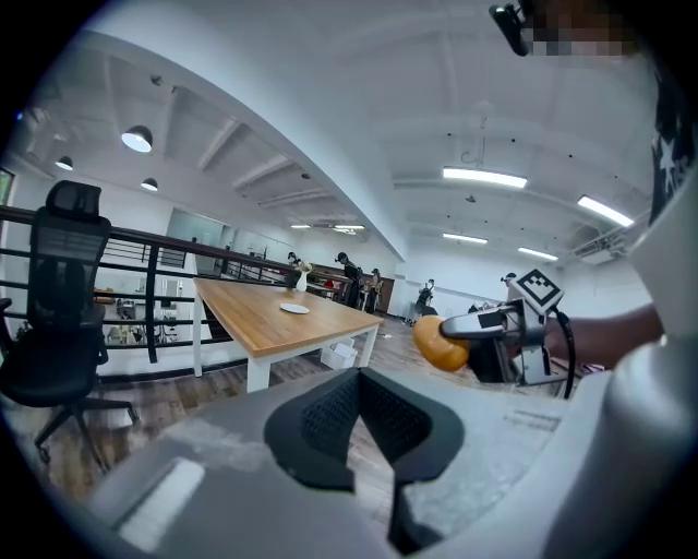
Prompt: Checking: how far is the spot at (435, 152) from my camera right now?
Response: 7.6 ft

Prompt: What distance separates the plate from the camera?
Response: 2.8 ft

